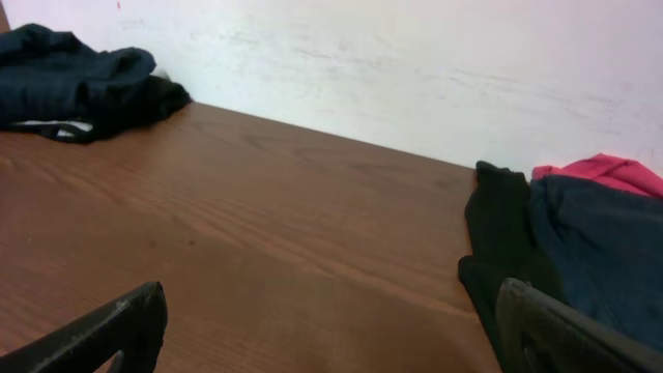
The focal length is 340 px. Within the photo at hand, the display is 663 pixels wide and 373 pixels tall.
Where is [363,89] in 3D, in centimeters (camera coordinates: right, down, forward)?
(6.0, -16.4, 57.8)

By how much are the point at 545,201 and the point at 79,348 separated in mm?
485

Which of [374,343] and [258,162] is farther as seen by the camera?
[258,162]

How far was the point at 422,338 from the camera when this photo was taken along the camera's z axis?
11.24 inches

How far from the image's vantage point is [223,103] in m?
0.687

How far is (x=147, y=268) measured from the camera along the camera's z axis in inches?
12.42

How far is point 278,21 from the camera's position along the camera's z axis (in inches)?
22.50

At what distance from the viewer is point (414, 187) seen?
509 millimetres

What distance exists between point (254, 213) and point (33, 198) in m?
0.252

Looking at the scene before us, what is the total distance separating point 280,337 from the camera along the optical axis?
0.271m

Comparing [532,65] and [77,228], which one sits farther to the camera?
[532,65]

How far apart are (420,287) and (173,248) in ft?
0.831

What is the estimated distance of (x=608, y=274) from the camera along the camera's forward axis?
1.070ft

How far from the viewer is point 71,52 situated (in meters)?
0.587

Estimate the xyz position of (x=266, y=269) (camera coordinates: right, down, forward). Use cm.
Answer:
(-6.1, 8.4, 33.3)

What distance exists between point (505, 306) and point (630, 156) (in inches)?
23.14

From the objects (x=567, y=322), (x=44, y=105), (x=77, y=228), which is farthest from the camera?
(x=44, y=105)

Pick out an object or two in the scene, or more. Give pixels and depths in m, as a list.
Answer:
- black tee [501, 249]: 0.386 m
